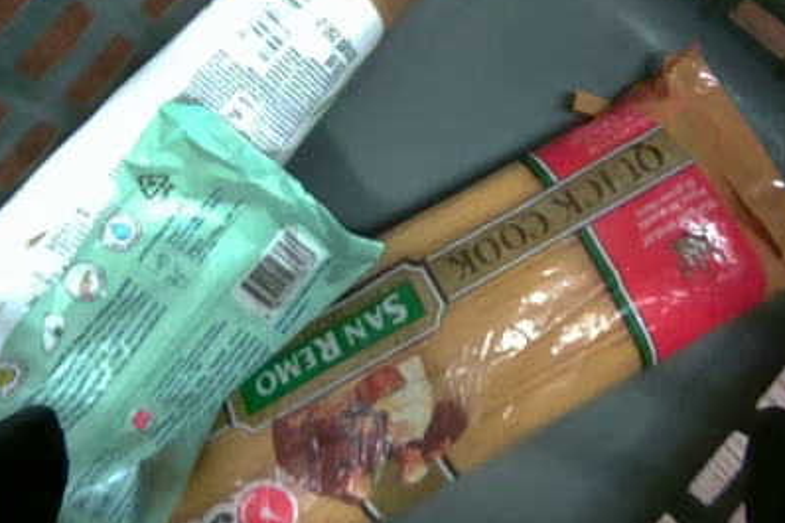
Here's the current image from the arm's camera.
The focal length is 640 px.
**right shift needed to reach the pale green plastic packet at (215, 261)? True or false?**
False

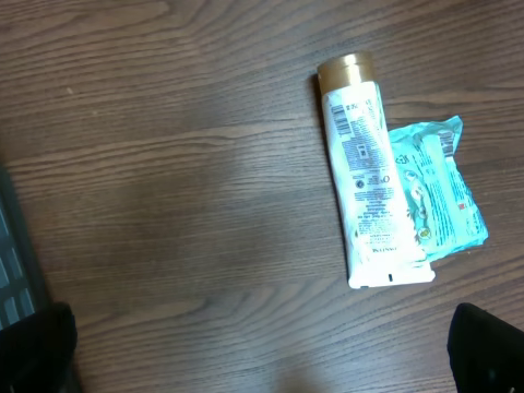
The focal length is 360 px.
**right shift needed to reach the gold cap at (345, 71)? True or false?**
True

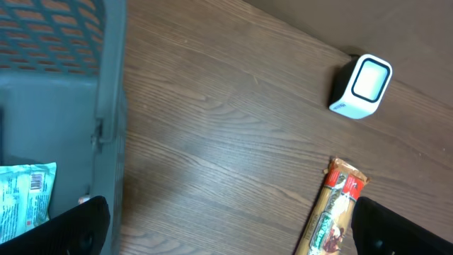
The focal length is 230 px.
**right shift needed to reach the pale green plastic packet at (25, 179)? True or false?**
False

